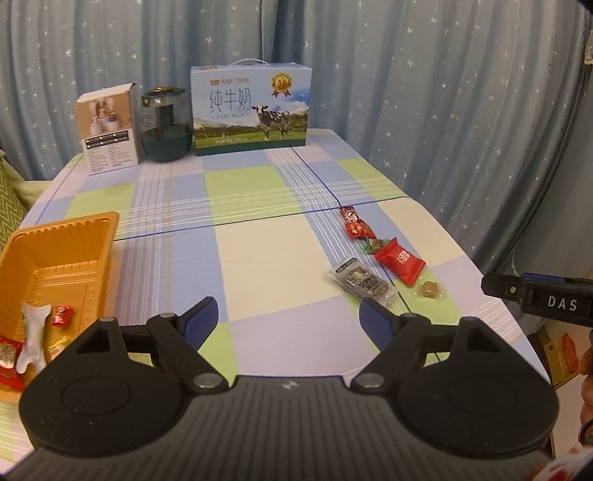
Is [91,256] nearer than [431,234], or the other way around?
[91,256]

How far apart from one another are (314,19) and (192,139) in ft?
1.572

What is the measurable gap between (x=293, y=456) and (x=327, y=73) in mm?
885

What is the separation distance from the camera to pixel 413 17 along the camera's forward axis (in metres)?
0.579

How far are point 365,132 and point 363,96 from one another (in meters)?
0.127

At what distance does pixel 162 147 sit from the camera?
55.2cm

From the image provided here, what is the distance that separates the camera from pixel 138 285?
321 millimetres

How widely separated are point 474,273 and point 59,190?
0.856 m

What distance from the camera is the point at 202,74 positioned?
49.5 centimetres

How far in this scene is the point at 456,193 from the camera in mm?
1029

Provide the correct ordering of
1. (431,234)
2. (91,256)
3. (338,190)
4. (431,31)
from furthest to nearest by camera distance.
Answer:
(431,31) > (338,190) > (431,234) > (91,256)

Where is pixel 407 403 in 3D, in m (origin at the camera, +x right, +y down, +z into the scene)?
(0.026, 0.038, 0.049)

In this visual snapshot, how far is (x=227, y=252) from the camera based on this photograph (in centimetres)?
38.2

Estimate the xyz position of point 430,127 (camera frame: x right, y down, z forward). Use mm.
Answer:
(513, -390, 861)

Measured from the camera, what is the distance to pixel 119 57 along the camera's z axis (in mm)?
646

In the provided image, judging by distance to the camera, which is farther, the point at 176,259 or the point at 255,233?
the point at 255,233

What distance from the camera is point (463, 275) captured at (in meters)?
0.372

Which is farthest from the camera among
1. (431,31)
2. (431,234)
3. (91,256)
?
(431,31)

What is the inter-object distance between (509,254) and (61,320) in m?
1.608

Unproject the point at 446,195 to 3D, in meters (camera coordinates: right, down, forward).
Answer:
(0.683, -0.168, 1.060)

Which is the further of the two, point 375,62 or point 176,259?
point 375,62

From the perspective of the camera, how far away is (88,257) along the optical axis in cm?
33.2

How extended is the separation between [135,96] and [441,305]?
717mm
